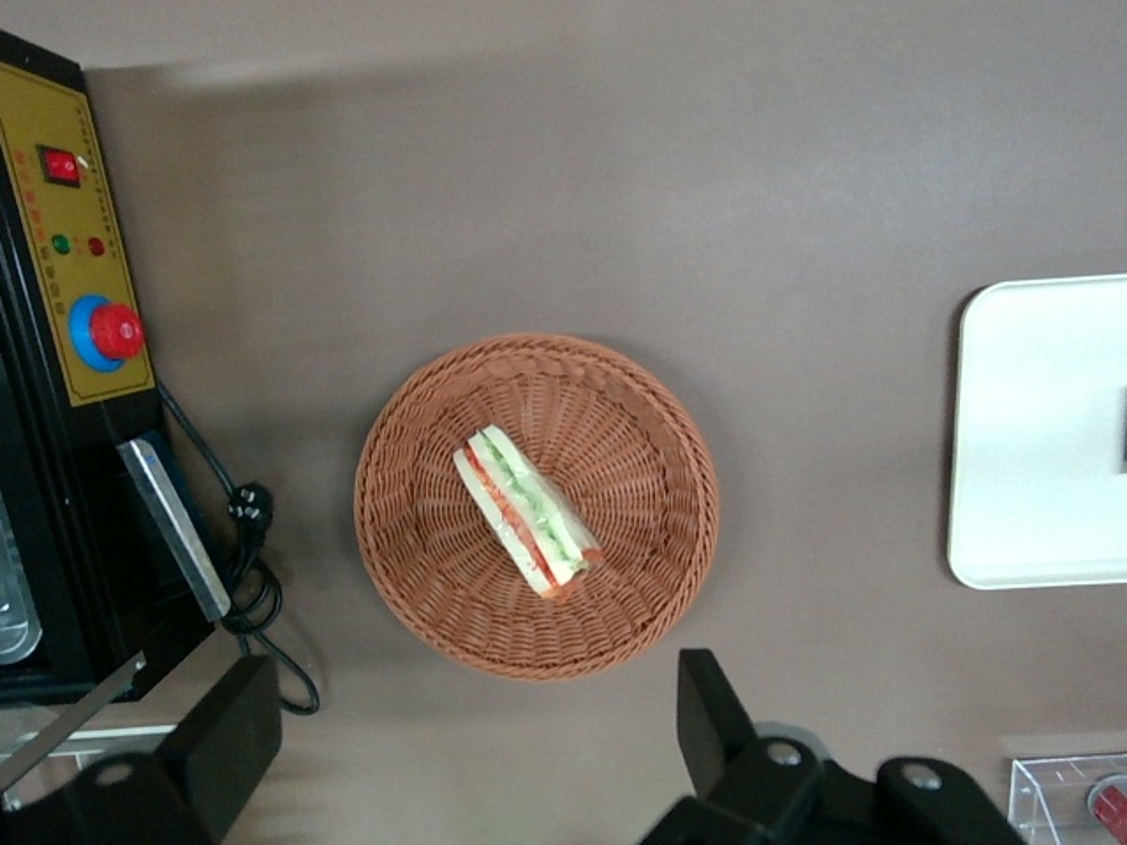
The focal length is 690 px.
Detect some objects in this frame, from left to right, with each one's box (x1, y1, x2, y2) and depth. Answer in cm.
1. brown wicker basket: [354, 334, 718, 680], 58.4 cm
2. sandwich: [453, 426, 602, 600], 51.1 cm
3. white plastic tray: [947, 275, 1127, 590], 58.8 cm
4. clear plastic box: [1009, 752, 1127, 845], 65.6 cm

